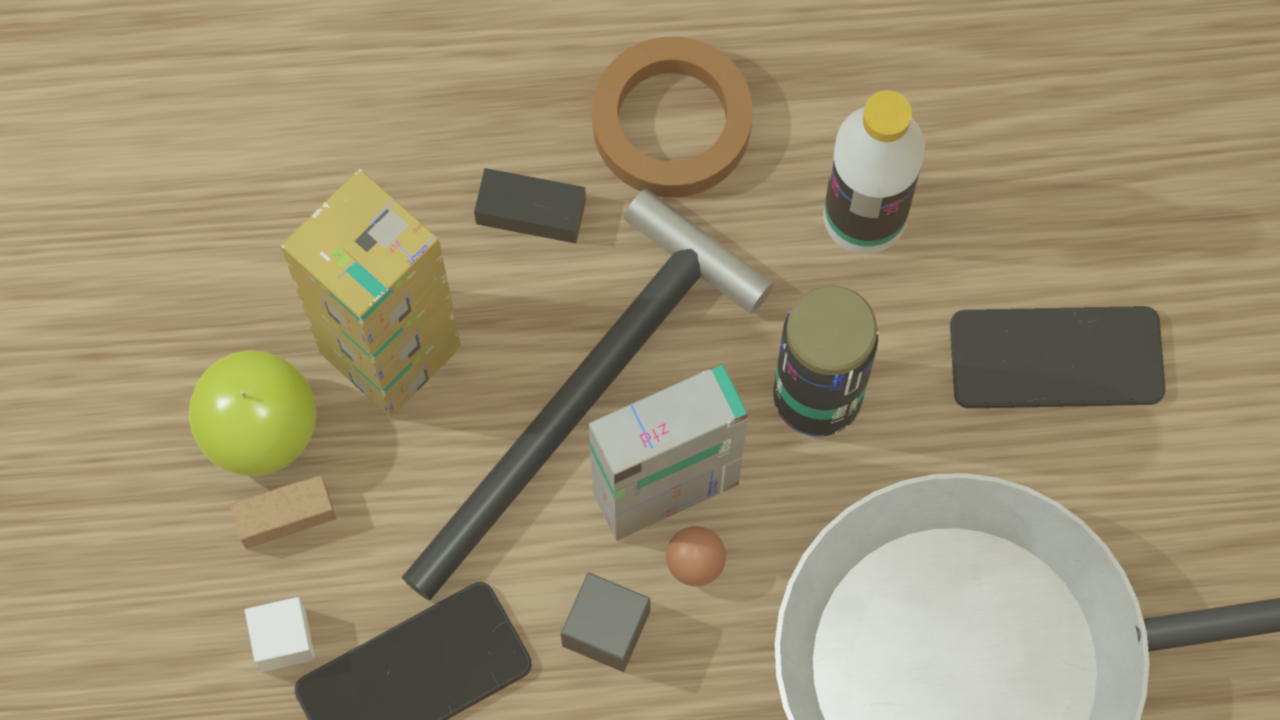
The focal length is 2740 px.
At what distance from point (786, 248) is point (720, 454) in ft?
0.69

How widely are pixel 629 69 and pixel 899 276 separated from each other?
236 mm

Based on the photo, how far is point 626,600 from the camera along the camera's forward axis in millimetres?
1772

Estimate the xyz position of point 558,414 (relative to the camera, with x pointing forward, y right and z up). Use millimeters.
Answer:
(1829, -54, -36)

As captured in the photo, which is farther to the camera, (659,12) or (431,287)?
(659,12)

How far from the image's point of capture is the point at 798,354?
1.71m

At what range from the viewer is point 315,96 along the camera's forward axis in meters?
1.93

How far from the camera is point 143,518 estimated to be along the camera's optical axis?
1834 mm

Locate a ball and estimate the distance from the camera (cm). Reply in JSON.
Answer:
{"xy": [696, 556], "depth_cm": 178.6}

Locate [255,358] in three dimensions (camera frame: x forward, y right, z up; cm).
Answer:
(179.7, -25.2, 0.1)

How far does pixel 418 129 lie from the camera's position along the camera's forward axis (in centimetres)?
191.8

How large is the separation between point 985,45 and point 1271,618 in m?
0.46

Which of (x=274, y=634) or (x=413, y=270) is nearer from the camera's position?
(x=413, y=270)

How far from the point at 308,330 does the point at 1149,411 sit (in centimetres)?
57.4

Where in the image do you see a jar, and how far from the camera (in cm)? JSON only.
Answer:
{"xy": [825, 360], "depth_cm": 170.8}

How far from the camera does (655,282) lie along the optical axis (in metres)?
1.86

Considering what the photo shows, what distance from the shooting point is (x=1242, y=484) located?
1.84 meters

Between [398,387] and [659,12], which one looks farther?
[659,12]

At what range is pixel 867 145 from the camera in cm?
174.5
